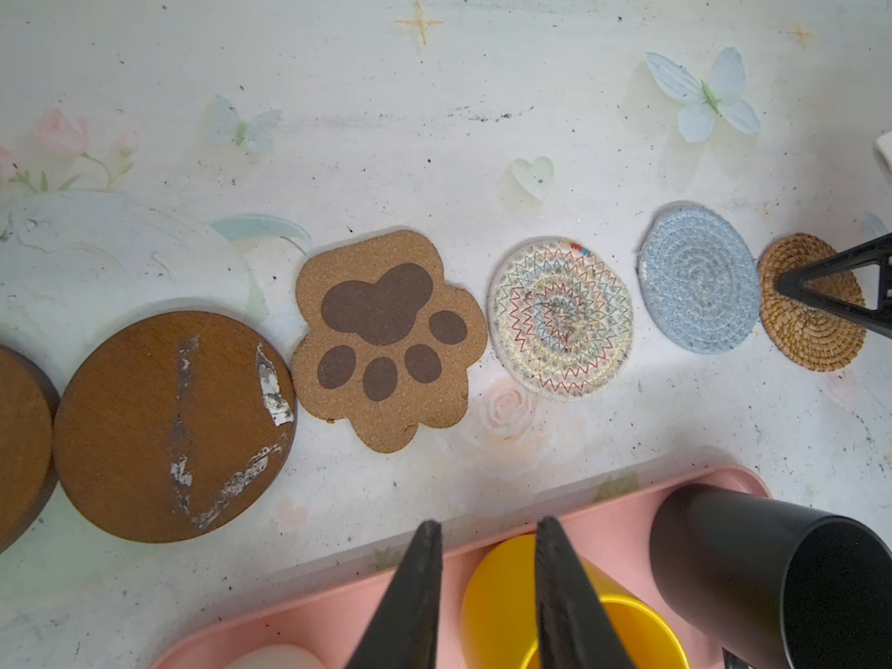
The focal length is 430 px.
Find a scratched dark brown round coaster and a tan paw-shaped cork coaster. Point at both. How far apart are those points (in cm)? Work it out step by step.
Scratched dark brown round coaster: at (178, 415), depth ≈ 22.6 cm
Tan paw-shaped cork coaster: at (388, 350), depth ≈ 26.3 cm
Gap in the image plane ≈ 10.4 cm
Depth gap = 26.3 - 22.6 = 3.7 cm
Total distance = √(gap in the image plane² + depth gap²) = √(10.4² + 3.7²) = 11.0 cm
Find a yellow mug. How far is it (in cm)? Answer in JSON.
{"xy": [500, 637], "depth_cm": 18.0}
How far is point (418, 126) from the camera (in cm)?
30.7
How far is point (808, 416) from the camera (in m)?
0.34
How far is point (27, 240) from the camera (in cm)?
23.5
